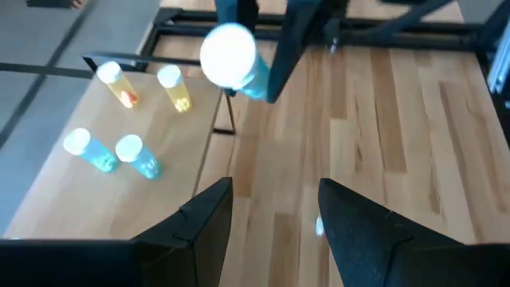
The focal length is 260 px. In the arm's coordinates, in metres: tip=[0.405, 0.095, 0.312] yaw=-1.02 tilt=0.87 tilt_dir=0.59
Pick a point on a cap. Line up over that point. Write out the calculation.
Cap: at (128, 147)
Going straight down, the gripper lands at: (277, 264)
Gap right in the image: about -0.143 m
Gap up in the image: about 0.088 m
Image right, in the arm's axes = (cos(yaw), sin(yaw)) = (cos(-1.02), sin(-1.02)) = (0.523, -0.852)
Image up, in the arm's axes = (-sin(yaw), cos(yaw)) = (0.852, 0.523)
Move = gap right * image right + gap up * image up = -0.143 * (0.523, -0.852) + 0.088 * (0.852, 0.523) = (0.000, 0.168) m
New position = tip + move = (0.405, 0.095) + (0.000, 0.168) = (0.405, 0.263) m
Length of the move = sqrt(0.000^2 + 0.168^2) = 0.168 m
Lined up before moving (within 0.02 m)? 0.168 >= 0.02, so no
